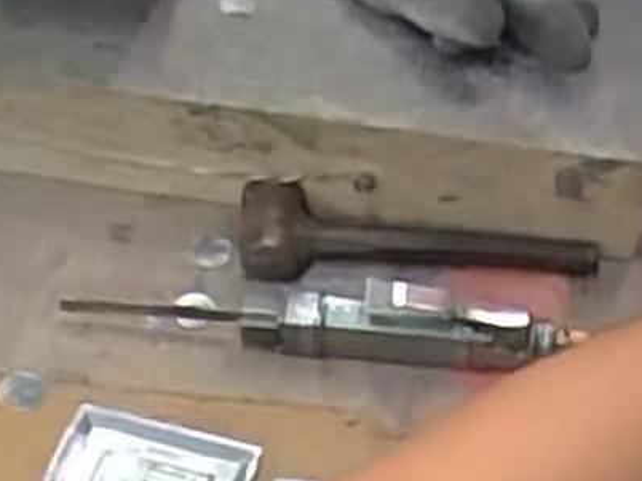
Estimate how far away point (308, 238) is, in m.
0.637
